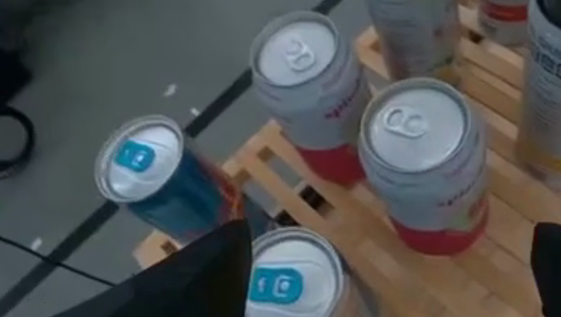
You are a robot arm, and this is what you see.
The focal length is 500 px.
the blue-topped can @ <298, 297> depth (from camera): 0.2 m.
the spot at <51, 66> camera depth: 2.4 m.
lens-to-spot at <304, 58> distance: 0.3 m.
